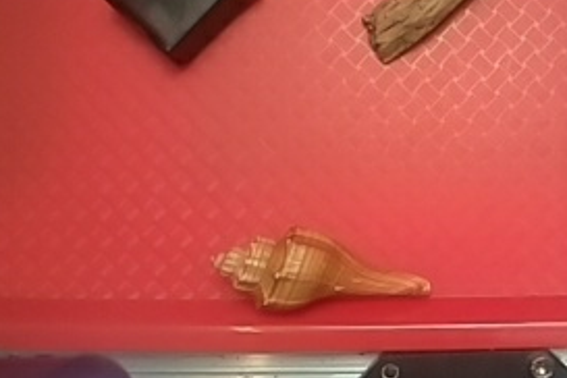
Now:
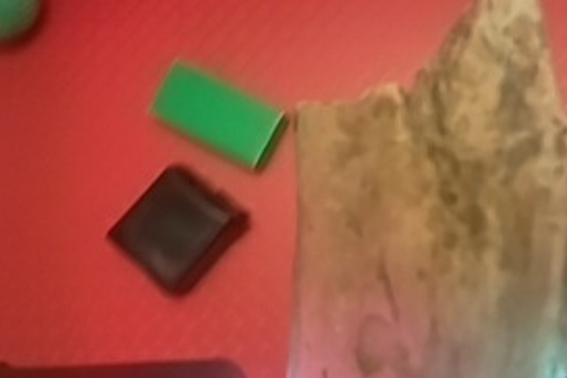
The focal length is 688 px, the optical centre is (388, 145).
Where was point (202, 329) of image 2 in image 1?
[197, 106]
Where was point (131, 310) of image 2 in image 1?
[119, 83]
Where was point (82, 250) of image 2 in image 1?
[67, 8]
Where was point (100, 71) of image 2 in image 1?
out of view
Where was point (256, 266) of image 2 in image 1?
[262, 42]
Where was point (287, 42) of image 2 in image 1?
out of view
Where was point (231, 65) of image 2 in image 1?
out of view
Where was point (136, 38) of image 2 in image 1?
out of view
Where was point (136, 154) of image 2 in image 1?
out of view
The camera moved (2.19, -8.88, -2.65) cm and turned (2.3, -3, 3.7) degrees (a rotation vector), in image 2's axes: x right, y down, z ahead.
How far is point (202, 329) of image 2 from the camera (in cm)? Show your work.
Match in image 1: (197, 106)
Lens distortion: small
With the camera's turn undone = (197, 106) rotated by (-2.3, 3, -3.7) degrees = (234, 145)
Shift in y = 145 − 329 = -184 px
Pixels from centre = 145 − 145 = 0 px
Depth = (focal length × move down − pixels from centre × move ahead) / shift = (688 × (-8.88) − 0 × (-2.65)) / (-184) = (-6109.44 − 0) / (-184) = -6109.44 / (-184) = 33.2 cm
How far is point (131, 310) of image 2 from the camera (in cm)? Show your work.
Match in image 1: (119, 83)
Lens distortion: small
With the camera's turn undone = (119, 83) rotated by (-2.3, 3, -3.7) degrees = (158, 128)
Shift in y = 128 − 310 = -182 px
Pixels from centre = 128 − 145 = -17 px
Depth = (focal length × move down − pixels from centre × move ahead) / shift = (688 × (-8.88) − (-17) × (-2.65)) / (-182) = (-6109.44 − 45.05) / (-182) = -6154.49 / (-182) = 33.8 cm
